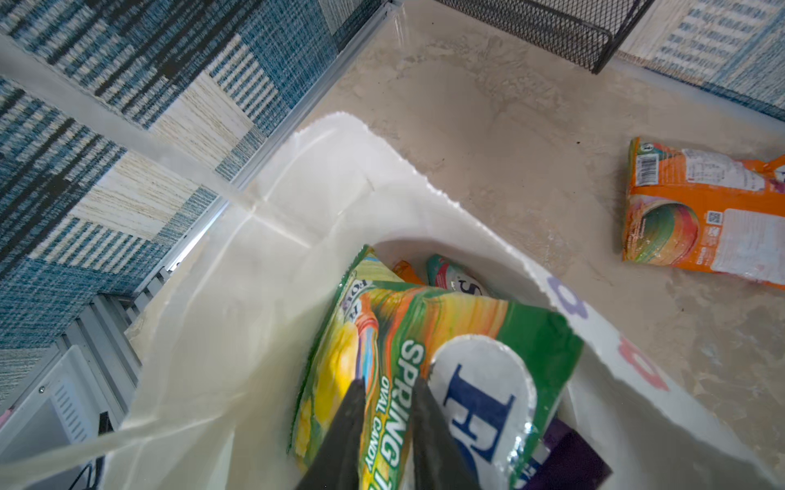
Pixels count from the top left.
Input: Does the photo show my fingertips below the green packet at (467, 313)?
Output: Yes.
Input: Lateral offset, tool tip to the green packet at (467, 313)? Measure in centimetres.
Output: 3.1 cm right.
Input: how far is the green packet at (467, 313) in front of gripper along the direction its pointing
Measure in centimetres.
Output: 2.0 cm.
